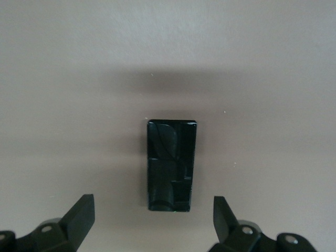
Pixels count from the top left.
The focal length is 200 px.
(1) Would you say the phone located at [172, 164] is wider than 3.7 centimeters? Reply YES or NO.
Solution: YES
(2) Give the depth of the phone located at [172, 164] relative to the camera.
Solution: 30.7 centimeters
